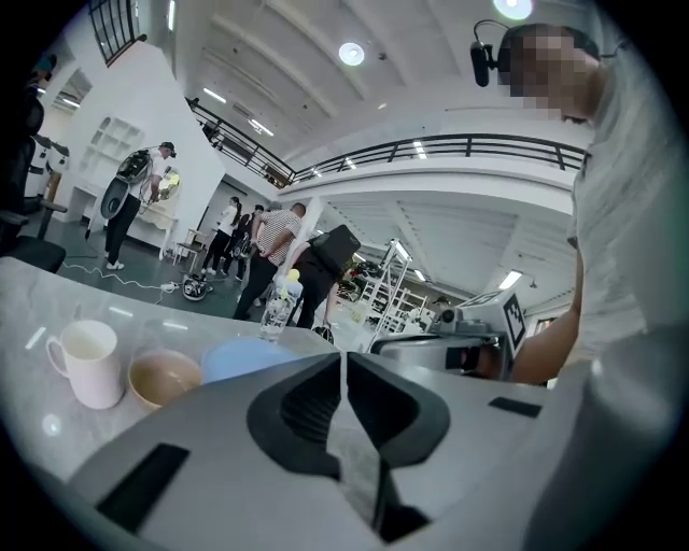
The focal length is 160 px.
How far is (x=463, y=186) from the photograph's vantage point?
1.44 meters

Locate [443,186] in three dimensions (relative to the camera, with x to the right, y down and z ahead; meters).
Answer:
(1.148, -1.026, 1.595)

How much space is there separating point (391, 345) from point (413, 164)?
2428 millimetres

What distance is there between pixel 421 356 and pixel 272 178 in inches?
232.97

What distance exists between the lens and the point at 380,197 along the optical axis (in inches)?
92.70

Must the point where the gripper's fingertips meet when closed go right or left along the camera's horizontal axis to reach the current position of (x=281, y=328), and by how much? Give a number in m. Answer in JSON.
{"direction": "left", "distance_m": 0.201}

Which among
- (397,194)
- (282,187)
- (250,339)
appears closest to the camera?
(250,339)

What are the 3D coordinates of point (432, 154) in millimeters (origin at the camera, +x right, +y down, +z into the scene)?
(1426, -1959, 2103)

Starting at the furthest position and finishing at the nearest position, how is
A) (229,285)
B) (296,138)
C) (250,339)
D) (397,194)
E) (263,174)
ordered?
1. (296,138)
2. (263,174)
3. (229,285)
4. (397,194)
5. (250,339)

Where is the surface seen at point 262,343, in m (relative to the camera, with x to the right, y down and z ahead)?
(-0.220, 0.186, 0.387)

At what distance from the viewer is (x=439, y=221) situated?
101.76 inches

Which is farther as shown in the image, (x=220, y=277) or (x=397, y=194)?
(x=220, y=277)

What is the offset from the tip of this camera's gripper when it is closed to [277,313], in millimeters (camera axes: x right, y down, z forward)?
(-202, 61, 331)

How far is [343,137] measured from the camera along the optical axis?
4.25 metres

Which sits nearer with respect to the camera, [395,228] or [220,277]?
[220,277]

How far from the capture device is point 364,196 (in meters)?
2.51

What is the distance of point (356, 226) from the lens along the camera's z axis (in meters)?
4.83

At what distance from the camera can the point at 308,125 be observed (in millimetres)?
4857

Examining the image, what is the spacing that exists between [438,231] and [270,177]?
5028mm

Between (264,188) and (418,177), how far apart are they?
4.46m

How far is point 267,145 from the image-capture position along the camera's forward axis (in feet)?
19.67

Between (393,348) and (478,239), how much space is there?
341.4cm

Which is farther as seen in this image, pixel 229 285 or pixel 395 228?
pixel 395 228

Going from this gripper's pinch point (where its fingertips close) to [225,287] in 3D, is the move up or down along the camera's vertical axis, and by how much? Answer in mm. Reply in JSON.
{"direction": "down", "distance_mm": 200}

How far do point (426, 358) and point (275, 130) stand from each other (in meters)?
8.63

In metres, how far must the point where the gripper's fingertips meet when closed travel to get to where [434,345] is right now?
0.07

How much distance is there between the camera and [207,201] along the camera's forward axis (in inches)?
98.70
